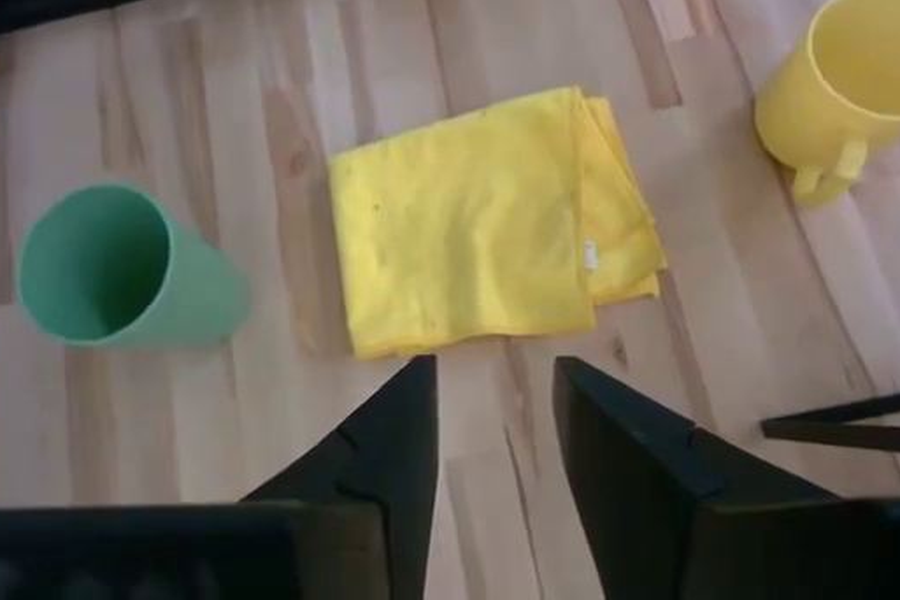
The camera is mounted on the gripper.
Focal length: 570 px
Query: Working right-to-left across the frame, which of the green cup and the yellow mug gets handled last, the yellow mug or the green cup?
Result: The green cup
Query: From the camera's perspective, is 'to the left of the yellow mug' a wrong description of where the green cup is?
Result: No
